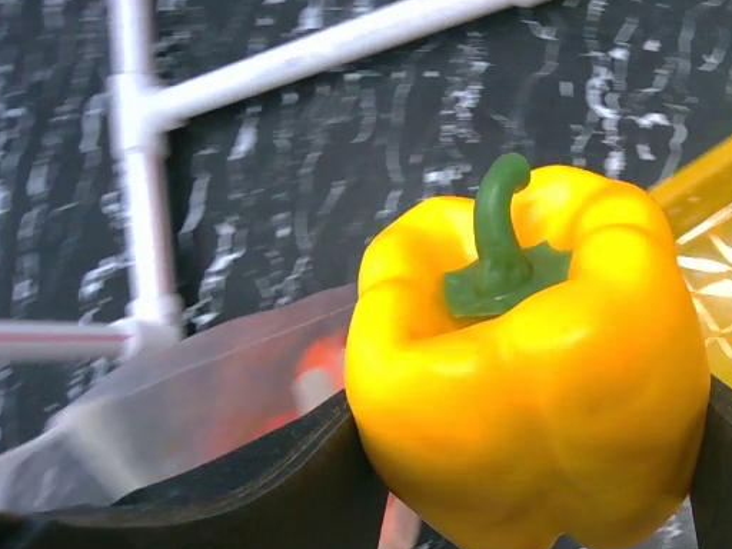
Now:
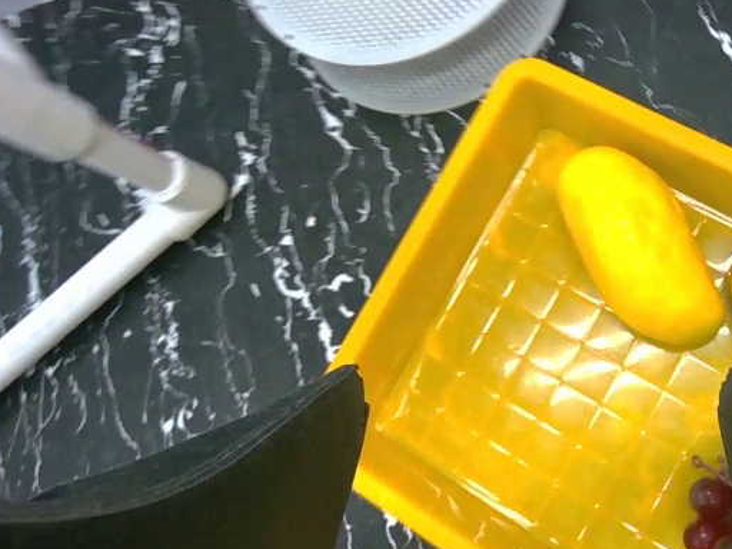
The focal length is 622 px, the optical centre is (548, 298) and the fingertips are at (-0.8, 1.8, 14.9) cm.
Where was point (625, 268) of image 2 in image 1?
out of view
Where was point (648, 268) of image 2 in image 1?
out of view
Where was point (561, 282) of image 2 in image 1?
out of view
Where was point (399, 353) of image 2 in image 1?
[686, 220]
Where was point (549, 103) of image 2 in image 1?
out of view
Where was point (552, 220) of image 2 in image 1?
out of view
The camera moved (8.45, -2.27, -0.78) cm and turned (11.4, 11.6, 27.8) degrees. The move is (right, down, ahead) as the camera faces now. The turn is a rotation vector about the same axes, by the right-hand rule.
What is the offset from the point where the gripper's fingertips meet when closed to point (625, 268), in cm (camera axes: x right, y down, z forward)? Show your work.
Match in image 1: out of view, so can't triangulate
Estimated depth ~ 32.0 cm
Right of the camera = (x - centre x) * depth / focal length = (625 - 548) * 32.0 / 622 = 4.0 cm
Down from the camera = (y - centre y) * depth / focal length = (268 - 298) * 32.0 / 622 = -1.5 cm
Offset = (right, down, depth) - fingertips = (4.0, -1.5, 32.0) - (-0.8, 1.8, 14.9) = (4.8, -3.3, 17.1) cm
Between the fingers? no
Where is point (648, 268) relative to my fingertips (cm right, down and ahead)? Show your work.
Match in image 1: out of view, so can't triangulate
Estimated depth ~ 31.6 cm
Right of the camera = (x - centre x) * depth / focal length = (648 - 548) * 31.6 / 622 = 5.1 cm
Down from the camera = (y - centre y) * depth / focal length = (268 - 298) * 31.6 / 622 = -1.5 cm
Offset = (right, down, depth) - fingertips = (5.1, -1.5, 31.6) - (-0.8, 1.8, 14.9) = (5.9, -3.3, 16.7) cm
Between the fingers? no
